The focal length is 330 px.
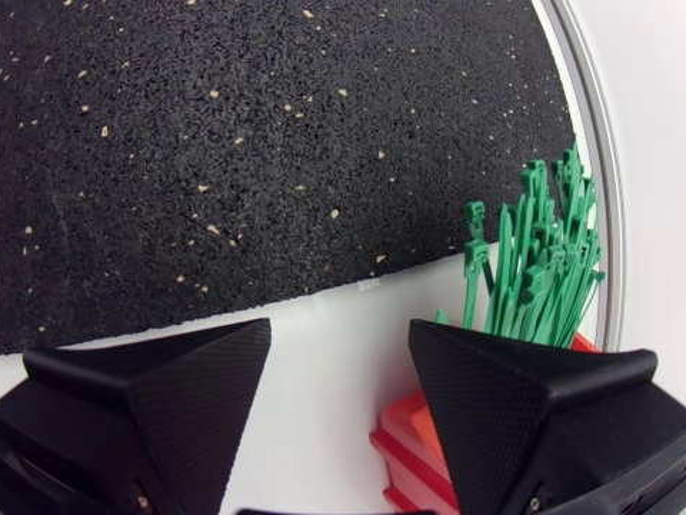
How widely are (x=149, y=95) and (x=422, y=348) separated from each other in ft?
0.550

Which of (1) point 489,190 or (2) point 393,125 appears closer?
(2) point 393,125

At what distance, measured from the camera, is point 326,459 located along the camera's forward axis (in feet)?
0.637

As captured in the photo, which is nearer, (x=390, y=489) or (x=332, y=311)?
(x=332, y=311)

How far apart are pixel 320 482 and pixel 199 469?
0.170 meters

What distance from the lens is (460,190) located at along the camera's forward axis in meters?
0.213

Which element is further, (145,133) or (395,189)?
(395,189)

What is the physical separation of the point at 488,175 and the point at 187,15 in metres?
0.232

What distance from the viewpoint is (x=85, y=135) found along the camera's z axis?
114 millimetres

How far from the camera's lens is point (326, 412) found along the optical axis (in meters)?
0.192

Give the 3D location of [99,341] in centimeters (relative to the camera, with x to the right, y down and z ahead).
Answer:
(-12.1, 4.3, 12.5)

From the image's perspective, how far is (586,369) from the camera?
0.047 metres

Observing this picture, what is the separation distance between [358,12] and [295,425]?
0.271 meters

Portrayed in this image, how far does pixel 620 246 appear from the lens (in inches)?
13.26

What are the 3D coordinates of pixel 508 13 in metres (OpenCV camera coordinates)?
(0.181, -0.263, 0.245)

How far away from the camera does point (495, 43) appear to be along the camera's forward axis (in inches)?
9.11

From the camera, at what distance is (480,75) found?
0.221m

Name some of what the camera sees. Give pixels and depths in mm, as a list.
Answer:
- mat (216, 143): 145 mm
